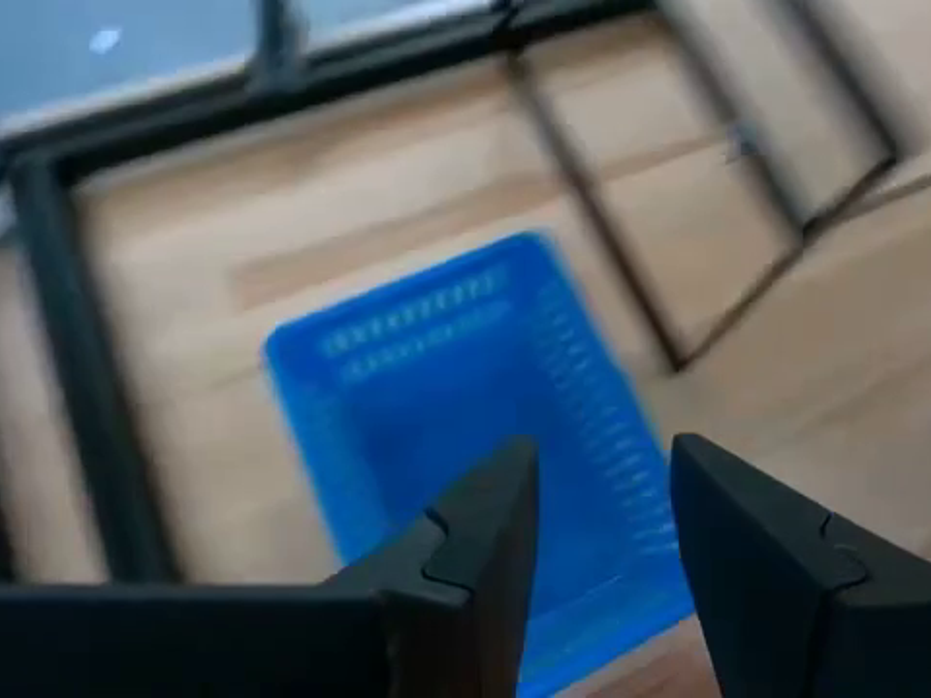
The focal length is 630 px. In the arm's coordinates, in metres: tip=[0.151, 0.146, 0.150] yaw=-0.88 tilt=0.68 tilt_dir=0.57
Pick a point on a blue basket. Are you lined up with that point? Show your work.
Blue basket: at (458, 419)
Going straight down, the gripper lands at: (544, 526)
Gap right in the picture ≈ -0.038 m
Gap up in the picture ≈ 0.046 m
Picture right, in the arm's axes = (cos(yaw), sin(yaw)) = (cos(-0.88), sin(-0.88)) = (0.637, -0.771)
Picture up, in the arm's axes = (-sin(yaw), cos(yaw)) = (0.771, 0.637)
Move = gap right * picture right + gap up * picture up = -0.038 * (0.637, -0.771) + 0.046 * (0.771, 0.637) = (0.011, 0.059) m
New position = tip + move = (0.151, 0.146) + (0.011, 0.059) = (0.162, 0.205) m
Length of the move = sqrt(0.011^2 + 0.059^2) = 0.060 m
Lined up (within 0.02 m)? 0.060 >= 0.02, so no
